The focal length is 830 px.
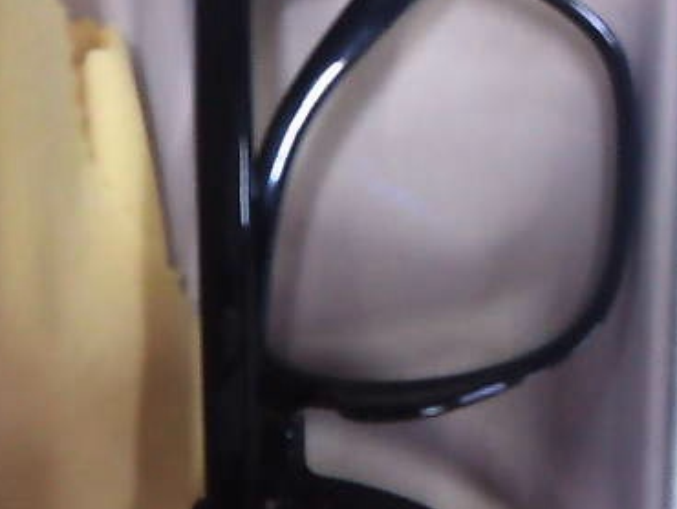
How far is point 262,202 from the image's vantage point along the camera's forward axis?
0.104 meters

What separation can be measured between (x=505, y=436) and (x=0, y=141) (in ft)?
0.255

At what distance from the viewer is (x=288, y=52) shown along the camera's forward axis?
4.60 inches

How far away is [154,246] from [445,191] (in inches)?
1.60

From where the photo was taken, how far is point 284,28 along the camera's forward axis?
11.6 cm

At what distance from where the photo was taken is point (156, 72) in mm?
117

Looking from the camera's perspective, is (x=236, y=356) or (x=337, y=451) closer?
(x=236, y=356)

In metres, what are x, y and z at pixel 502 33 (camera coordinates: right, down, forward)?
(0.022, -0.029, 0.108)

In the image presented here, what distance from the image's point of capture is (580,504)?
12.0 cm

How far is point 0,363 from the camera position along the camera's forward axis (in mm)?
107

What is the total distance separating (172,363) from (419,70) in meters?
0.053

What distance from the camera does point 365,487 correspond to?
0.388ft

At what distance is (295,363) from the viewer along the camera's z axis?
0.122 m

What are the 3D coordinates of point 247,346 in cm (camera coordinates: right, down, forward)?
(-1.1, 1.1, 10.2)

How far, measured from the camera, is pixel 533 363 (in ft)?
0.372

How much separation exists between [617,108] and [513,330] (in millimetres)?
33

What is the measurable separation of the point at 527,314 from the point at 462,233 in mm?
14

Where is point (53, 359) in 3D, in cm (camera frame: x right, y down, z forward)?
(-3.6, 1.3, 10.8)

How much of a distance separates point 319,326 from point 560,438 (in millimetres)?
37
